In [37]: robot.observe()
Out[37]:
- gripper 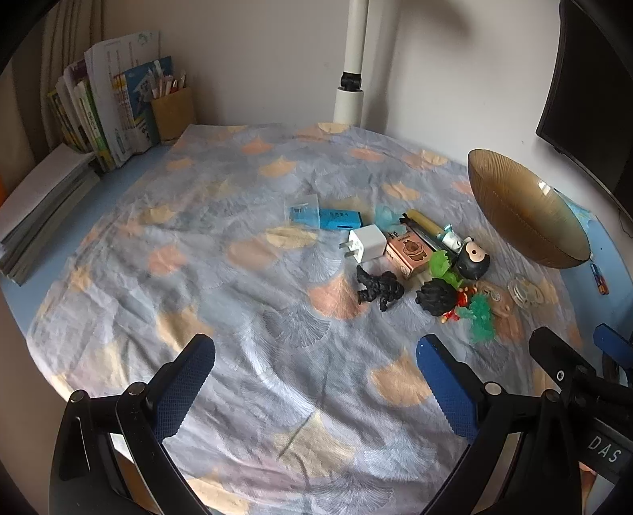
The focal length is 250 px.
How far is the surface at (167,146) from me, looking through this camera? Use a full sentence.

The surface at (167,146) has a depth from the camera of 418 mm.

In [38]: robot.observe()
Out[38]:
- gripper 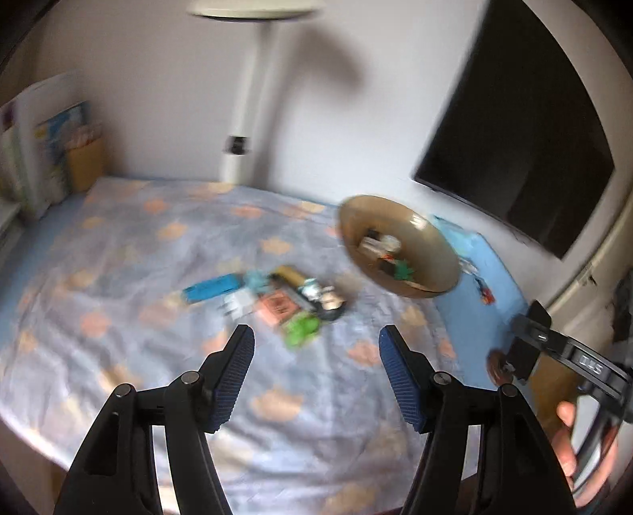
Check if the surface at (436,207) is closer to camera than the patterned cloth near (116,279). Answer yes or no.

no

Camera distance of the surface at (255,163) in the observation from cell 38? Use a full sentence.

The estimated depth of the surface at (255,163) in the observation from cell 38 from the camera is 487 mm.

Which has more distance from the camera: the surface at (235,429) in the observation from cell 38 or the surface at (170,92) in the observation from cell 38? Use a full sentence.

Comparing the surface at (170,92) in the observation from cell 38 with the surface at (235,429) in the observation from cell 38, the object at greater depth is the surface at (170,92) in the observation from cell 38.

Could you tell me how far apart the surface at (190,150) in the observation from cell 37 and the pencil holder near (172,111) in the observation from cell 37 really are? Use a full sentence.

From the surface at (190,150) in the observation from cell 37 to the pencil holder near (172,111) in the observation from cell 37 it is 116 mm.

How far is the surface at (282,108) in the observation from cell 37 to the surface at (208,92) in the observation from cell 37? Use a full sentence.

The 3D distance between the surface at (282,108) in the observation from cell 37 and the surface at (208,92) in the observation from cell 37 comes to 182 mm.

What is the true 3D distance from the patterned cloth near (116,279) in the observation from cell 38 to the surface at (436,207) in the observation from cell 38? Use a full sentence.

The distance separating the patterned cloth near (116,279) in the observation from cell 38 and the surface at (436,207) in the observation from cell 38 is roughly 709 mm.

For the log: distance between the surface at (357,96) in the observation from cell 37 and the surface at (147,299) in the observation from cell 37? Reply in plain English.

Straight-line distance, the surface at (357,96) in the observation from cell 37 to the surface at (147,299) in the observation from cell 37: 392 mm.

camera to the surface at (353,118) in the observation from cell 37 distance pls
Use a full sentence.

Measured from the camera, the surface at (353,118) in the observation from cell 37 is 353 mm away.

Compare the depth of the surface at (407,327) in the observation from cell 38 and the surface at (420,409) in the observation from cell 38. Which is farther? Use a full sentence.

Of the surface at (407,327) in the observation from cell 38 and the surface at (420,409) in the observation from cell 38, the one farther from the camera is the surface at (407,327) in the observation from cell 38.

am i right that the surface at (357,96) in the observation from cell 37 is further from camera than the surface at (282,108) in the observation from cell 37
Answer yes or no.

no

